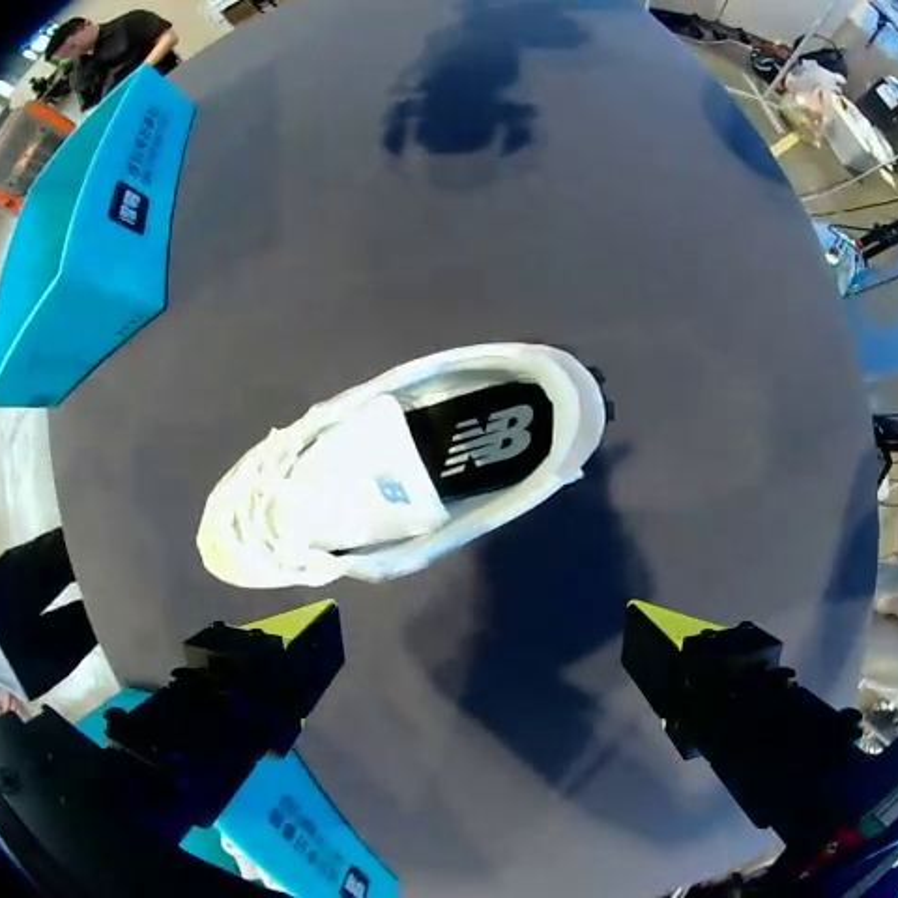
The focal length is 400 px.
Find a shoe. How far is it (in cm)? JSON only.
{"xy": [395, 466], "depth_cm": 17.8}
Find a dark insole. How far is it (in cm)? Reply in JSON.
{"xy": [485, 438], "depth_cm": 22.2}
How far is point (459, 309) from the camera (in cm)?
26.4
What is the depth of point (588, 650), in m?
0.270
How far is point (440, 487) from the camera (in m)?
0.223
